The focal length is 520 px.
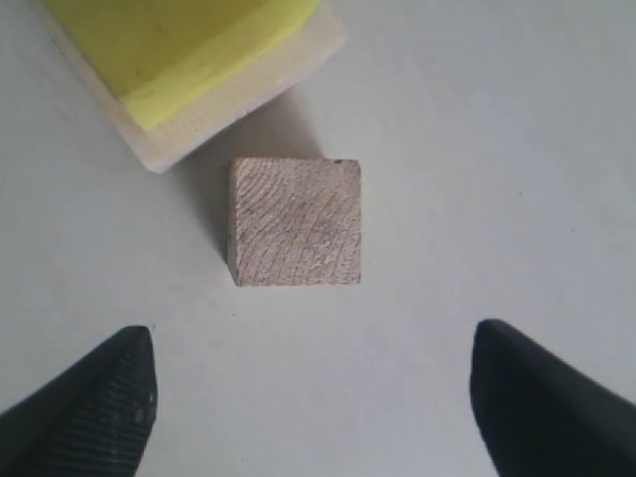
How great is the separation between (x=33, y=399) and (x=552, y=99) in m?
0.27

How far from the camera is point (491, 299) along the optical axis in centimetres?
27.8

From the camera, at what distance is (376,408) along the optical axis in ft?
0.88

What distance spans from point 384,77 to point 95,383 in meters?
0.21

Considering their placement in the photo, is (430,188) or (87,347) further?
(430,188)

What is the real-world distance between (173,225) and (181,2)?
148 mm

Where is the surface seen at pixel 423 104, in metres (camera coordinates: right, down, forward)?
(0.052, -0.067, 0.261)

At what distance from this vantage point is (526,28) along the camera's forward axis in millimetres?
270

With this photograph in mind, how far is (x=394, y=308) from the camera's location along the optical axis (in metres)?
0.27

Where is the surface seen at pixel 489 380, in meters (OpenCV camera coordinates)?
(0.036, 0.029, 0.112)

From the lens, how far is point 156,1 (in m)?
0.10

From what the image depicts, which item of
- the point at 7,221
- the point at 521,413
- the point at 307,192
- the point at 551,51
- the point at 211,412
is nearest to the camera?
the point at 521,413

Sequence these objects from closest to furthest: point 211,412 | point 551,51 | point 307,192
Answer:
point 307,192, point 211,412, point 551,51

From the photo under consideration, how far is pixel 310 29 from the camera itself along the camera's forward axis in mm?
165

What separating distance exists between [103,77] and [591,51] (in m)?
0.27

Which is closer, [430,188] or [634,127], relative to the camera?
[430,188]

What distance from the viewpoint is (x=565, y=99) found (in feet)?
0.91

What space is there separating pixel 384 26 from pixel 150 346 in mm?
197

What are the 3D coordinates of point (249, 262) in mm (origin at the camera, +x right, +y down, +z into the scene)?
(-26, 9, 197)

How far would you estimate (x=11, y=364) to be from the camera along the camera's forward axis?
226mm

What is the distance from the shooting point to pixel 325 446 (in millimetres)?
262

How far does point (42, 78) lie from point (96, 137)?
0.106ft
